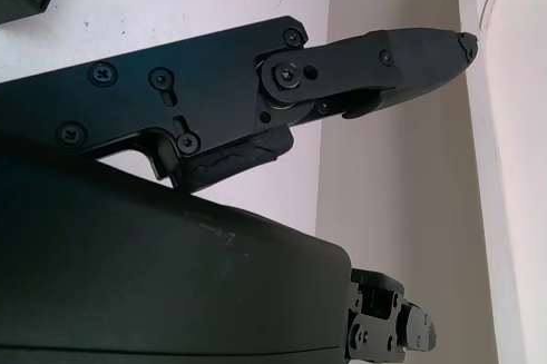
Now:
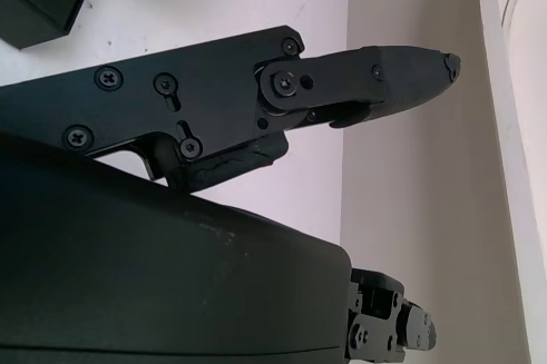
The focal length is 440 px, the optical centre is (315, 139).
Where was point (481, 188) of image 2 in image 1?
[455, 181]
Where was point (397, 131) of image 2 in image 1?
[375, 124]
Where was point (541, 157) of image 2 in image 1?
[514, 152]
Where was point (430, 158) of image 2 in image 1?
[407, 151]
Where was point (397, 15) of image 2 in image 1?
[378, 9]
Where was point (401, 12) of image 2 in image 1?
[383, 7]
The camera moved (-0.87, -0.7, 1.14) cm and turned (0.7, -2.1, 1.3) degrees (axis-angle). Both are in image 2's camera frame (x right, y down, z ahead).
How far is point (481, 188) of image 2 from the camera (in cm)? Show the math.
Same point in image 1: (455, 181)
Lens distortion: small
Corrected for the turn = (455, 181) rotated by (-0.7, 2.1, -1.3) degrees = (474, 184)
Disparity in x = 474 - 481 = -7 px, too small to triangulate
Depth: about 75.4 cm
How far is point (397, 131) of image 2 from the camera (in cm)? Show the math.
Same point in image 1: (375, 124)
Lens distortion: small
Corrected for the turn = (375, 124) rotated by (-0.7, 2.1, -1.3) degrees = (391, 128)
Disparity in x = 391 - 397 = -6 px, too small to triangulate
Depth: about 83.7 cm
